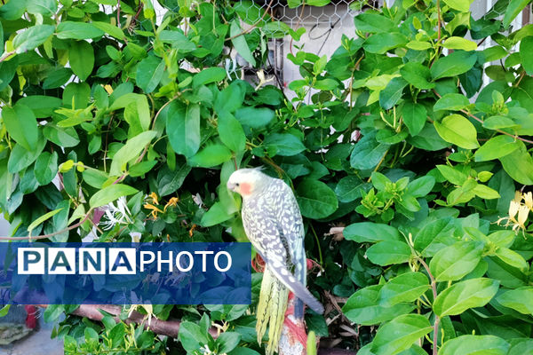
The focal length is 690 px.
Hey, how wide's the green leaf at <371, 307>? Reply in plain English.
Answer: 43 mm or so.
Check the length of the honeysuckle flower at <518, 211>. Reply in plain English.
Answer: Approximately 42 mm.
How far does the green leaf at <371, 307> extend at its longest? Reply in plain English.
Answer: Around 74 mm long.
